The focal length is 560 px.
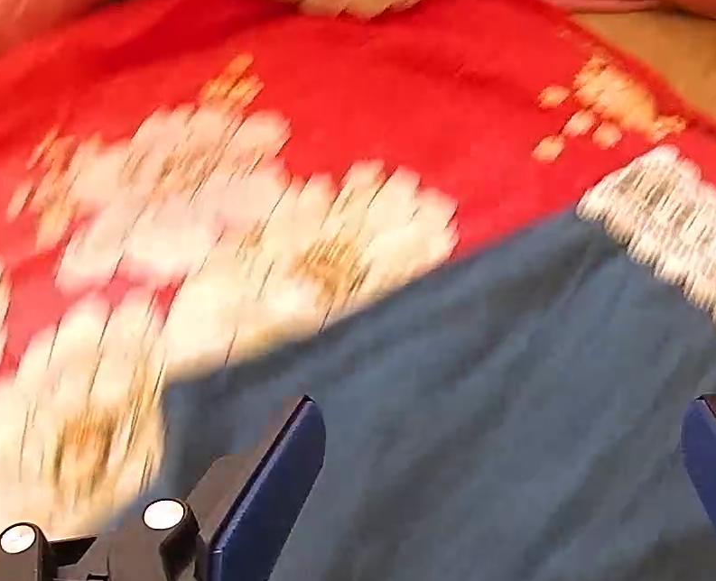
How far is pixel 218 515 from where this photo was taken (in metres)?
0.079

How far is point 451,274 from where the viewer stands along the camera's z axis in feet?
0.835

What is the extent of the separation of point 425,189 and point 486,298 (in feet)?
0.325

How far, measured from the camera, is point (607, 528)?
0.172 meters

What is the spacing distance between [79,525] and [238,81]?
33.1 cm

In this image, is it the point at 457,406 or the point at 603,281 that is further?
the point at 603,281

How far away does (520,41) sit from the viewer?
1.309ft

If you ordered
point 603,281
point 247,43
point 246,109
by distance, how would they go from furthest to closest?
point 247,43 → point 246,109 → point 603,281

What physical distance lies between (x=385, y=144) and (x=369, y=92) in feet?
0.205

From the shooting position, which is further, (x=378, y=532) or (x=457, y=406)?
(x=457, y=406)

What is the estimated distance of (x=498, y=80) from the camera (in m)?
0.366

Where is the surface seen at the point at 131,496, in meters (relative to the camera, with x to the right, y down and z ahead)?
(-0.104, 0.089, 0.220)

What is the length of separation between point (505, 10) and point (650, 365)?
361 millimetres

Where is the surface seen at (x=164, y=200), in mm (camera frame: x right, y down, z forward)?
(-124, -54, 335)

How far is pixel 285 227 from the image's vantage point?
30.8 cm

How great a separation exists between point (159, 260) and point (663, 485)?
0.900 feet

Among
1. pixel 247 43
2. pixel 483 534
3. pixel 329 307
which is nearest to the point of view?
pixel 483 534

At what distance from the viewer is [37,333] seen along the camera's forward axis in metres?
0.282

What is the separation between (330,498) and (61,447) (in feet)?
0.475

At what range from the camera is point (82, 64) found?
1.422 feet

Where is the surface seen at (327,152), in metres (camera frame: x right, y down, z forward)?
(-0.021, -0.086, 0.347)

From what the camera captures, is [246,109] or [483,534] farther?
[246,109]

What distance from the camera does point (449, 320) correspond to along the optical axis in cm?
23.7
